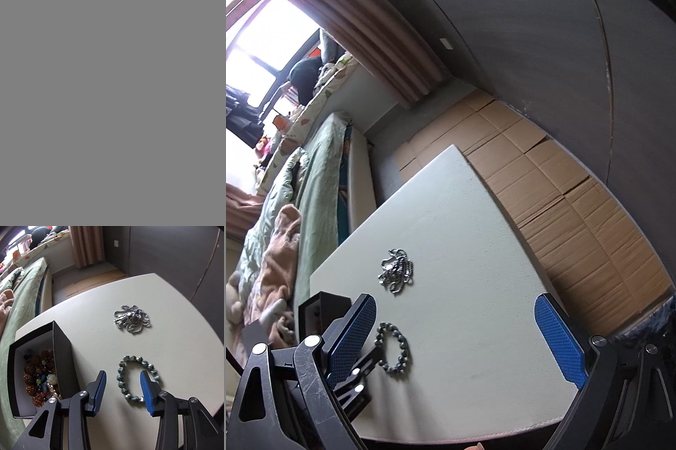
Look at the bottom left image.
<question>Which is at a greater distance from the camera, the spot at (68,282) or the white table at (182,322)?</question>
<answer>the spot at (68,282)</answer>
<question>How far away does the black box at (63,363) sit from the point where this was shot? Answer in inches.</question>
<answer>4.5 in</answer>
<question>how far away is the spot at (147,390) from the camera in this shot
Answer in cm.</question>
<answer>7.9 cm</answer>
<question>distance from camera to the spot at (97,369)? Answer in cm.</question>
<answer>14.8 cm</answer>
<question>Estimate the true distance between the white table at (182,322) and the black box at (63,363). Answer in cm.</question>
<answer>21.0 cm</answer>
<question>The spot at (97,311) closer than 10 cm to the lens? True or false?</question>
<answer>false</answer>
